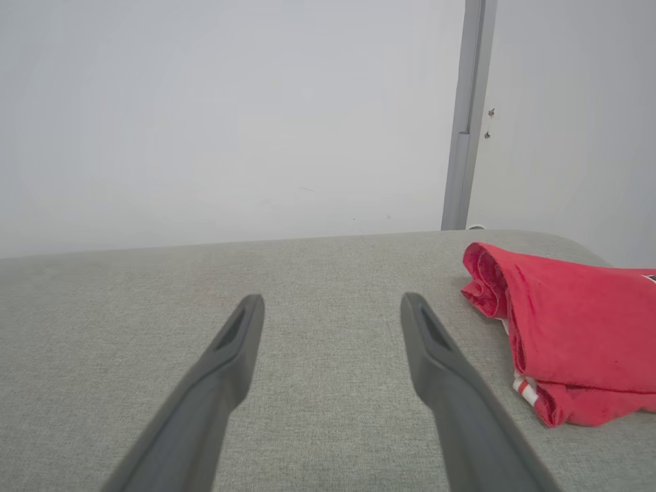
[INFO] the surface at (147, 406) range from camera: 9 inches
[INFO] the surface at (642, 347) z-depth: 9 inches
[INFO] the surface at (651, 83)/the surface at (640, 373) closer to camera: the surface at (640, 373)
[INFO] larger camera distance the surface at (389, 47) or the surface at (393, 445): the surface at (389, 47)
